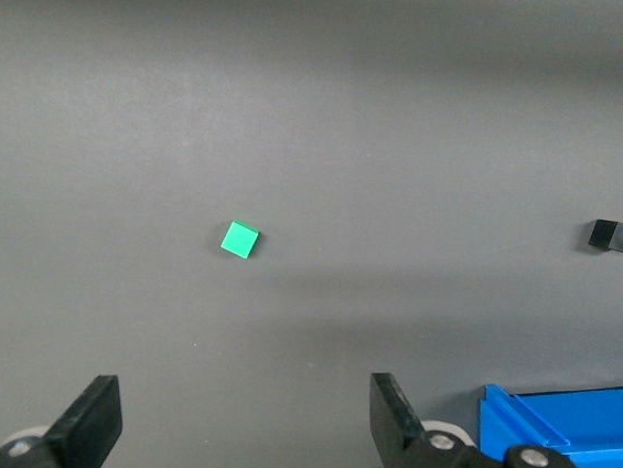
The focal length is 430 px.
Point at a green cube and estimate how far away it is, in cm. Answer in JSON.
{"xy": [239, 240], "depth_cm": 55.1}
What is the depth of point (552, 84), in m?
0.544
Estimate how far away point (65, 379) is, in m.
0.585
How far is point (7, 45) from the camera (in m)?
0.525
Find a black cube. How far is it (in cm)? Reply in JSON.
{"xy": [603, 235], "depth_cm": 55.8}
